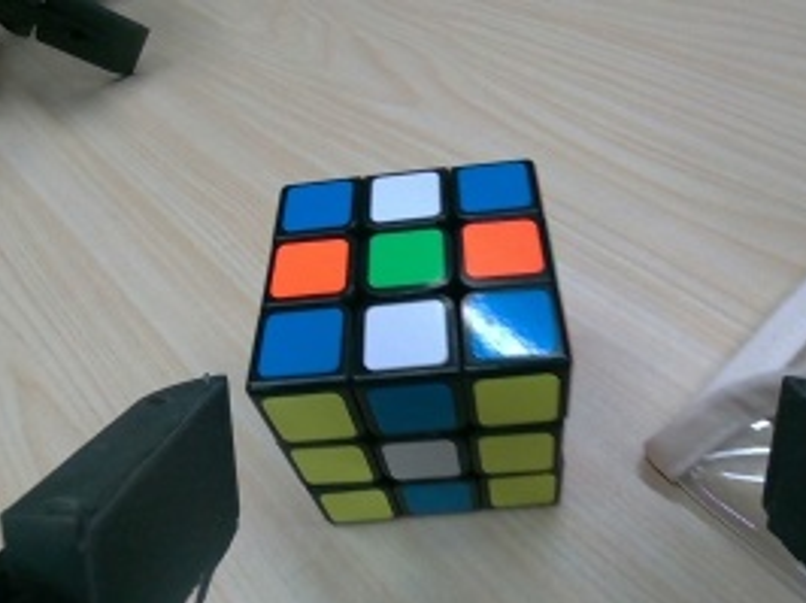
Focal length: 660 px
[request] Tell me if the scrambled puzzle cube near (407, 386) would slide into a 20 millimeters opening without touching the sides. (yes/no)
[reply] no
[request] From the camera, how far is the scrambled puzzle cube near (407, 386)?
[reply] ~113 millimeters
